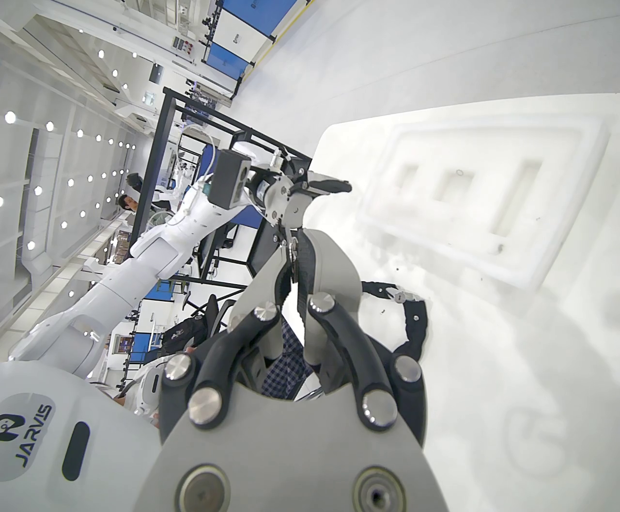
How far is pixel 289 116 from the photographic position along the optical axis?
101.03 inches

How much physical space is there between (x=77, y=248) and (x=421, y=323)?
738.2cm

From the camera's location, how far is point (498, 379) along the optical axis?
26.7 centimetres

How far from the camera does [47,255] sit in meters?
4.546

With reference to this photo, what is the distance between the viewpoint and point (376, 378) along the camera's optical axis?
6.3 centimetres

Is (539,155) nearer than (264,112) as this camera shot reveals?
Yes

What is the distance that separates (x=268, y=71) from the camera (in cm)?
366.2

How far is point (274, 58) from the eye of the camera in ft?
11.626

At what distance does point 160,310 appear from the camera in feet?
13.525

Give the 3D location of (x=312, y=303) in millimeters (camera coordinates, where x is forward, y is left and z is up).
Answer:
(84, -4, -21)

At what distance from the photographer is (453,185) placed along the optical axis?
343 mm

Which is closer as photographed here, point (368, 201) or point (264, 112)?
point (368, 201)

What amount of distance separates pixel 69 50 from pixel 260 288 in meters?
6.698

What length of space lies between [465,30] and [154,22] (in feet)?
17.610

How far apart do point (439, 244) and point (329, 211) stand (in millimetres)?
340

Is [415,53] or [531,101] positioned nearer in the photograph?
[531,101]

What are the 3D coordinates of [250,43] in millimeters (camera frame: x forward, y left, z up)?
(4193, 913, 3814)
